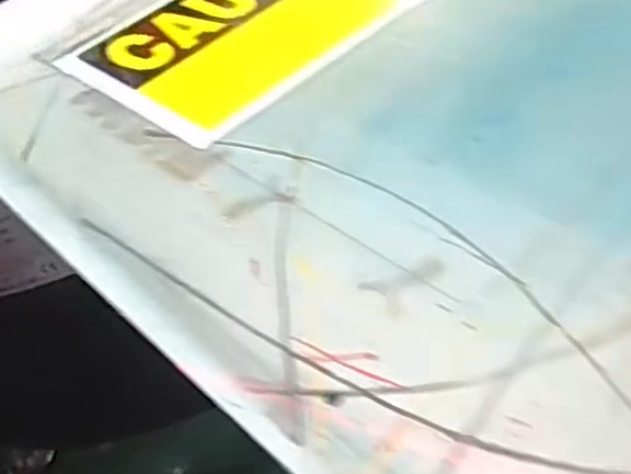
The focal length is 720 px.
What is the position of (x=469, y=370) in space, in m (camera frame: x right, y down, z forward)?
(0.073, 0.063, 0.331)

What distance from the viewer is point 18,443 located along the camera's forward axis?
1449 mm

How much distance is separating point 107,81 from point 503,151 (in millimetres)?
364

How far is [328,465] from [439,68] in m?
0.32

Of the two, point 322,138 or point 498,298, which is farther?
point 322,138

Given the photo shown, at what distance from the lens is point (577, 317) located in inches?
13.13

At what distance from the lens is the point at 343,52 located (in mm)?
587

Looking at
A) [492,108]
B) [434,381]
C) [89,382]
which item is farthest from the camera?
[89,382]

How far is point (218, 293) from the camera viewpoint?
0.42m

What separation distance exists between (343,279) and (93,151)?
0.871 ft

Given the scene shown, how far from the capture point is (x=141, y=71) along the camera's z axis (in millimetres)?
643

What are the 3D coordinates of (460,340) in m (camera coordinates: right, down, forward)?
(0.072, 0.051, 0.346)

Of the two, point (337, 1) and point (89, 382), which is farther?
point (89, 382)

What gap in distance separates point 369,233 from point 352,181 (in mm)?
51

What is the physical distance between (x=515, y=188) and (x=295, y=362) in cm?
16.4

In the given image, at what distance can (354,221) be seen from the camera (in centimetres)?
42.8

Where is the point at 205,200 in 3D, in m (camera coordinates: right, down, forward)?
(-0.071, -0.023, 0.484)

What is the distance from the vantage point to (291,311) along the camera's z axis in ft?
1.28

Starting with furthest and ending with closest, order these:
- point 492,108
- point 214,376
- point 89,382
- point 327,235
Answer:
1. point 89,382
2. point 492,108
3. point 327,235
4. point 214,376

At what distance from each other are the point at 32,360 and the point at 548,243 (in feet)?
4.31

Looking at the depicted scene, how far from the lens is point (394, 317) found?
0.37 meters

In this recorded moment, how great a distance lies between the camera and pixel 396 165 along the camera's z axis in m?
0.46

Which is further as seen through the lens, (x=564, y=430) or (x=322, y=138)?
(x=322, y=138)
